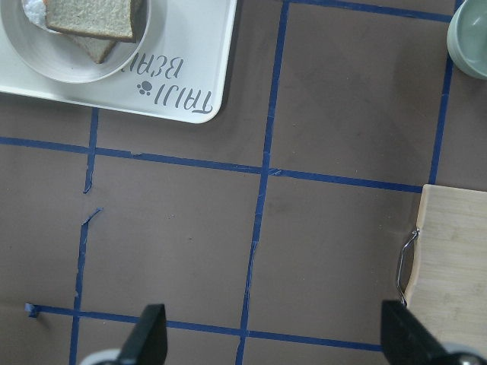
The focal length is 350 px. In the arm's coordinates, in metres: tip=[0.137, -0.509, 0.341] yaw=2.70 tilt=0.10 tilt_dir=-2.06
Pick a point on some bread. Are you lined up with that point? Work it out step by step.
Bread: at (102, 19)
Going straight down, the gripper lands at: (253, 220)
Gap right in the image: about -0.185 m
Gap up in the image: about 0.263 m
Image right, in the arm's axes = (cos(yaw), sin(yaw)) = (cos(2.70), sin(2.70)) = (-0.904, 0.427)
Image up, in the arm's axes = (-sin(yaw), cos(yaw)) = (-0.427, -0.904)
Move = gap right * image right + gap up * image up = -0.185 * (-0.904, 0.427) + 0.263 * (-0.427, -0.904) = (0.055, -0.317) m
Target = tip + move = (0.137, -0.509) + (0.055, -0.317) = (0.192, -0.826) m
Length of the move = sqrt(0.055^2 + (-0.317)^2) = 0.322 m
Lined up (within 0.02 m)? 0.322 >= 0.02, so no
